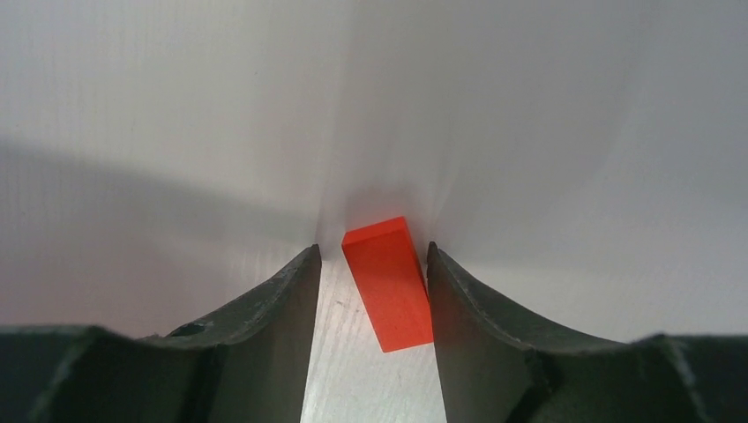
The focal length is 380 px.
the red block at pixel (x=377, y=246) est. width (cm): 2.4
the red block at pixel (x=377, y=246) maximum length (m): 0.050
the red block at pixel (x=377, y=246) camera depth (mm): 138
